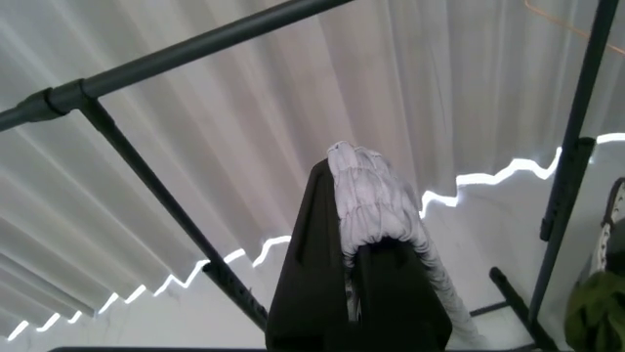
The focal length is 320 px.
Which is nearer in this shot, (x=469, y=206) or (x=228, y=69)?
(x=228, y=69)

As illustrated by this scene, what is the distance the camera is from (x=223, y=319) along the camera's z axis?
140.1cm

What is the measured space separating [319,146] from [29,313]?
1.720 m

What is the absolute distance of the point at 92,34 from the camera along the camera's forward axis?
90.0 centimetres

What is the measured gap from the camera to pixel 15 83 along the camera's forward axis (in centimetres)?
95.6

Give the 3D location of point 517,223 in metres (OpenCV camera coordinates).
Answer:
(0.855, 0.188, 1.321)

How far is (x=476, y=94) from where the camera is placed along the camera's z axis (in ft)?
4.034

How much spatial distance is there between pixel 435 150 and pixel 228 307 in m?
1.149

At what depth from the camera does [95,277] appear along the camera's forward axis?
59.49 inches

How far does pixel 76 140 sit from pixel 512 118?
169.0 cm

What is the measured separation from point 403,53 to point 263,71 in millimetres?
486

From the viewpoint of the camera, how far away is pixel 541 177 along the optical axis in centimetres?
144.3

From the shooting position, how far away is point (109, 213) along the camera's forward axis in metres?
1.287

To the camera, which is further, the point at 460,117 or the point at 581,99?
the point at 460,117

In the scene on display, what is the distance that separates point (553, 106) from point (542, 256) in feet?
1.986

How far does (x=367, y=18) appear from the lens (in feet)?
3.287

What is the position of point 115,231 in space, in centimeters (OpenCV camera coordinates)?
(-85.2, 22.9, 136.2)

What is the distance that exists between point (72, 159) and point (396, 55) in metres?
1.213

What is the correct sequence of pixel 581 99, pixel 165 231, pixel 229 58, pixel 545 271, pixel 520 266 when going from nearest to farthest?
pixel 581 99, pixel 545 271, pixel 229 58, pixel 520 266, pixel 165 231

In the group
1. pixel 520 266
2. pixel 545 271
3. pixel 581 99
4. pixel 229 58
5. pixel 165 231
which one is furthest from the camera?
pixel 165 231

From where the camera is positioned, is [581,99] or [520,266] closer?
[581,99]

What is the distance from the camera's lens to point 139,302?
159.0cm

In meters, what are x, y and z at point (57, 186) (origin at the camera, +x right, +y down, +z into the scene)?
(-0.967, 0.030, 1.185)
